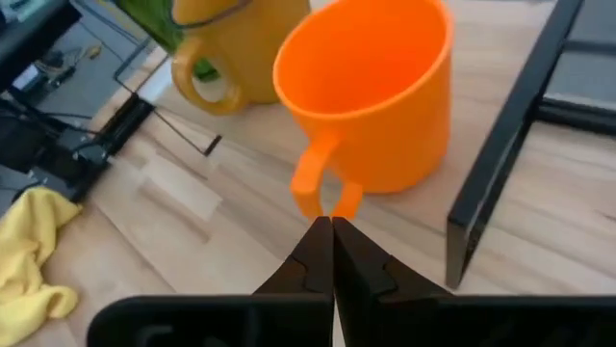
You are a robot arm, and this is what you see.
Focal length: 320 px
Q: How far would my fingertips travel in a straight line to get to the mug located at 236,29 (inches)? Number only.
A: 7.0
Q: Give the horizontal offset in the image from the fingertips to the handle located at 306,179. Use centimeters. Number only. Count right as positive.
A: -1.0
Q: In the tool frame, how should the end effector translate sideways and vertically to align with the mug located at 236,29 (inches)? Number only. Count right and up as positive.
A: (-2.4, 2.9)
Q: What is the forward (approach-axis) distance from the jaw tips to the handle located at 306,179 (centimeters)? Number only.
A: 4.3
